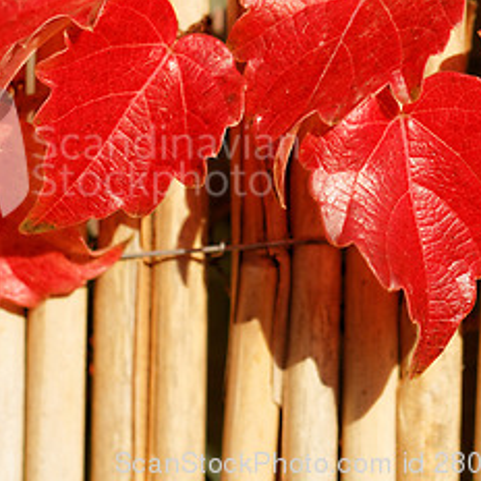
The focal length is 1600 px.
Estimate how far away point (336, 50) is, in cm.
44.9
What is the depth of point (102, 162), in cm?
45.4
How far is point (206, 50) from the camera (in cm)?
46.0
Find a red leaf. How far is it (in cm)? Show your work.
Position in the image: (421, 195)
Opposite edges: (426, 79), (432, 361)
Span in the image = √((432 − 426)² + (361 − 79)²) = 282 px
True span ≈ 8.0 cm
Distance = focal length × true span ÷ span in the image = 1600 × 8.0 ÷ 282 = 45.4 cm
